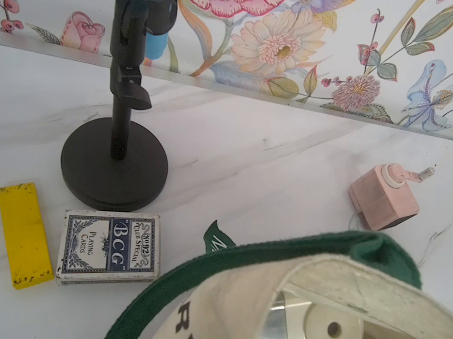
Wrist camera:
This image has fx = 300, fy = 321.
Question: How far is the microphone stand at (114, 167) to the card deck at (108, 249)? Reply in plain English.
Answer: Looks like 3.4 inches.

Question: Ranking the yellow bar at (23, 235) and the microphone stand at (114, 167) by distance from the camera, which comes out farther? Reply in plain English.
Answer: Probably the microphone stand.

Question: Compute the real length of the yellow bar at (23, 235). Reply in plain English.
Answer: Probably 3.6 inches.

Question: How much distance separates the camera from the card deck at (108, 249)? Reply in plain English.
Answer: 11.4 inches.

